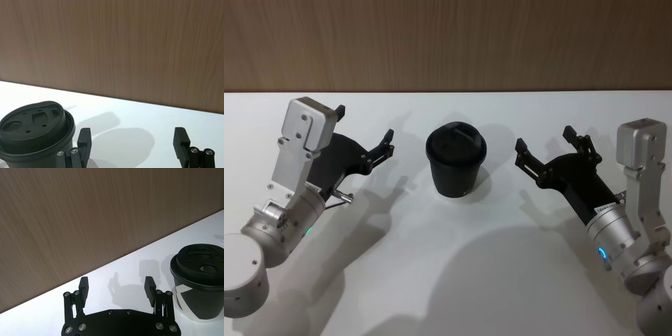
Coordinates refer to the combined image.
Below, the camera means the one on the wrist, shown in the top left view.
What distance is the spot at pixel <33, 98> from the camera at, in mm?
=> Depth: 495mm.
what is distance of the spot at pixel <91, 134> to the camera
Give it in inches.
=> Approximately 14.5in.
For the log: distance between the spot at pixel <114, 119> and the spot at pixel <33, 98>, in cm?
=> About 21.9cm apart.
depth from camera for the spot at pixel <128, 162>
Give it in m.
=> The depth is 0.304m.
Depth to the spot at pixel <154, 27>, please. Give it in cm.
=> I'd estimate 37.7cm.
